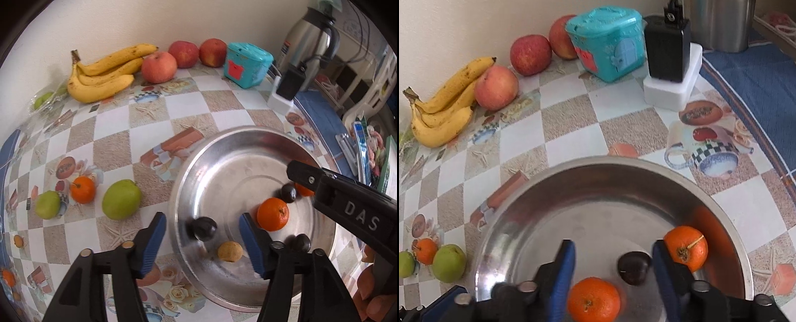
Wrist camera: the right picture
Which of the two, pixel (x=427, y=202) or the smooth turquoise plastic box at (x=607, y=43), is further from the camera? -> pixel (x=427, y=202)
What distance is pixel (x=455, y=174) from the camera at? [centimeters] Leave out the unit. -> 27.8
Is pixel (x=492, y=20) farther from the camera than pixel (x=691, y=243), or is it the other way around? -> pixel (x=492, y=20)
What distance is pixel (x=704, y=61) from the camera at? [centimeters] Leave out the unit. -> 26.9
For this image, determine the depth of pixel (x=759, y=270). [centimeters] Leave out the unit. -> 12.7
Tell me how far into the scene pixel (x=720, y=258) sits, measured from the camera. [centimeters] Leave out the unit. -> 13.1
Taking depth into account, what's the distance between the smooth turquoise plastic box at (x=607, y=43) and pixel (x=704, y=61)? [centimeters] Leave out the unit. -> 14.8
